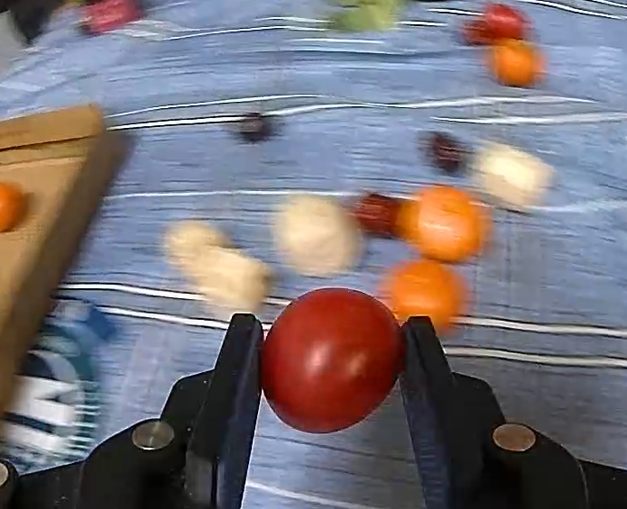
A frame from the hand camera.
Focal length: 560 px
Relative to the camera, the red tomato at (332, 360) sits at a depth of 11 cm.
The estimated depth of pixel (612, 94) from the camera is 29 cm.
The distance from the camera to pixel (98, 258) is 30 cm.
